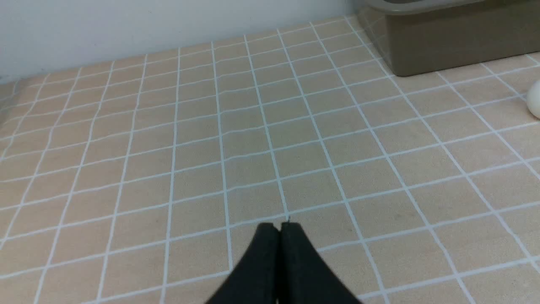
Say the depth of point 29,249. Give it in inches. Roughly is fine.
12 in
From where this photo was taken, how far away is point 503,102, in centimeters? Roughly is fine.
37 cm
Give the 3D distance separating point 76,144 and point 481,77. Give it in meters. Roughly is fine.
0.43 m
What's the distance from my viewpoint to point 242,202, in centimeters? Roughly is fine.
32 cm
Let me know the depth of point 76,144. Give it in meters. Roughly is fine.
0.41 m
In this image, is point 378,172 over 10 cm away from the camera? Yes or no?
Yes
